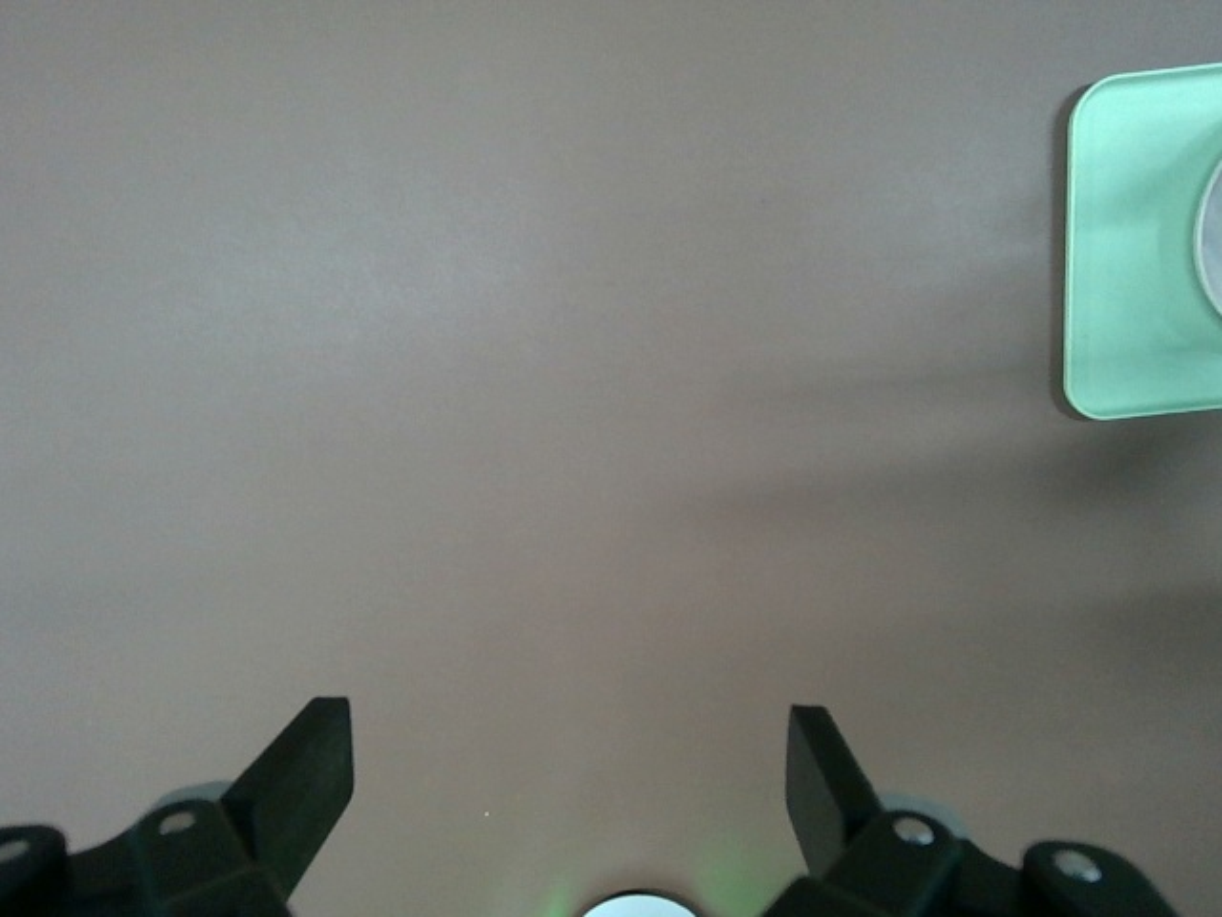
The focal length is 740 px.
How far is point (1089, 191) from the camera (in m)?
0.58
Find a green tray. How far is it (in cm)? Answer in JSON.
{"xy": [1142, 325], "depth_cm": 60.3}
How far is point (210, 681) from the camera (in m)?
0.66
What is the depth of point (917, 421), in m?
0.62
